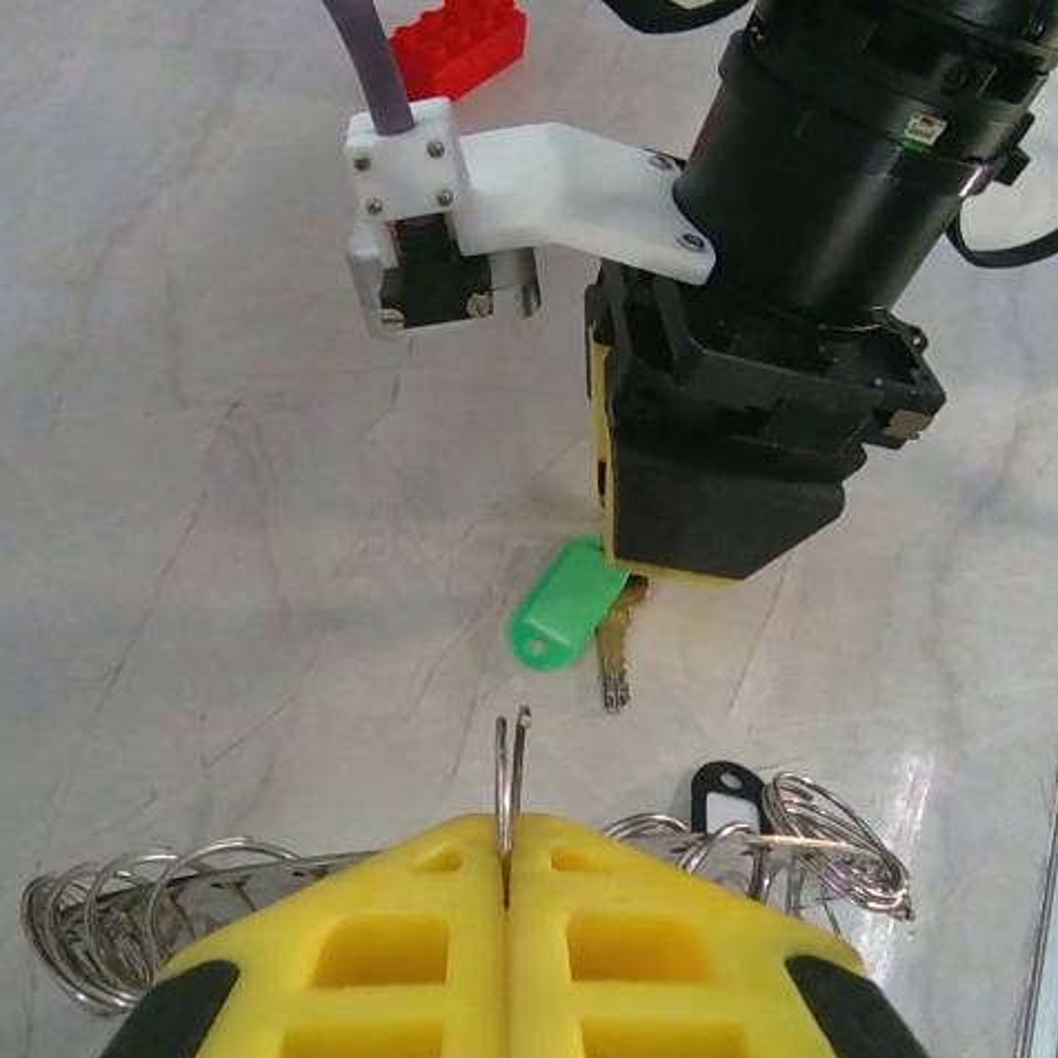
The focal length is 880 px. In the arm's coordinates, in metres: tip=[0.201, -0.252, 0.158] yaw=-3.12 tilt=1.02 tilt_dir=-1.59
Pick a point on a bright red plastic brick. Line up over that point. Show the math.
Bright red plastic brick: pixel (461, 43)
Going straight down, the gripper lands at: (469, 988)
Offset right in the image ≈ -0.010 m
Offset up in the image ≈ 0.355 m
Image right, in the arm's axes = (cos(yaw), sin(yaw)) = (cos(-3.12), sin(-3.12)) = (-1.000, -0.022)
Image up, in the arm's axes = (-sin(yaw), cos(yaw)) = (0.022, -1.000)
Move = offset right × image right + offset up × image up = -0.010 × (-1.000, -0.022) + 0.355 × (0.022, -1.000) = (0.018, -0.355) m
New position = tip + move = (0.201, -0.252) + (0.018, -0.355) = (0.219, -0.607) m
Length of the move = √(0.018² + (-0.355)²) = 0.355 m
Lined up already (within 0.02 m)? 0.355 ≥ 0.02, so no
